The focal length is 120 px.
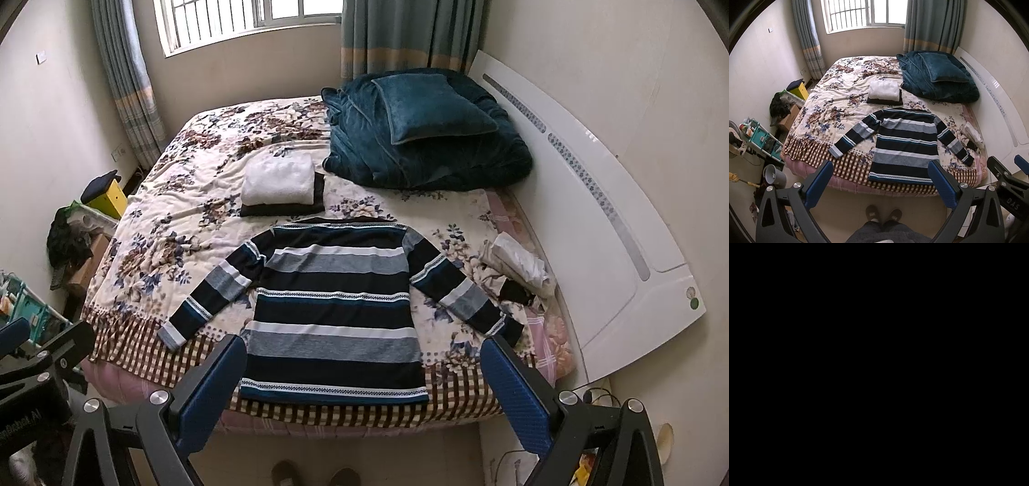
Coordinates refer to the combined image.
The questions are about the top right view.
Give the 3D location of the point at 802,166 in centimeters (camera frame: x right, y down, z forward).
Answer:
(-54.8, 28.9, 65.1)

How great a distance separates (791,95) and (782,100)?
152 mm

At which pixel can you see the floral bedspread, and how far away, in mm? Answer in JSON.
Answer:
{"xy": [834, 105], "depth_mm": 956}

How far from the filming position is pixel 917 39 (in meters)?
1.264

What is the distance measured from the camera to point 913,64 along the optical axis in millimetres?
1099

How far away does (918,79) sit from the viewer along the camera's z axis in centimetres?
98.0

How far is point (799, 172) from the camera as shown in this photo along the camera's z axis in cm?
65.7

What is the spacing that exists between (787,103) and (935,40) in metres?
2.359

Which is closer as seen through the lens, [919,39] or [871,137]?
[871,137]

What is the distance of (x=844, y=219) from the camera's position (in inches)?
31.24

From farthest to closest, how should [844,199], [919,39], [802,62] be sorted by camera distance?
1. [802,62]
2. [919,39]
3. [844,199]

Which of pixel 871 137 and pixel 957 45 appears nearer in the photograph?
pixel 871 137

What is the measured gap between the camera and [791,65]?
4.662ft

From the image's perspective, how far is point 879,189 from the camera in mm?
620

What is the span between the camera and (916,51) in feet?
4.074

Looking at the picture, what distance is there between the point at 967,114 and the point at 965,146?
39.5 centimetres

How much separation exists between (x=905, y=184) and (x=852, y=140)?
1.450 feet

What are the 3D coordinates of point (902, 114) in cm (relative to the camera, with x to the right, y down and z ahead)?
(18.2, -8.7, 86.8)
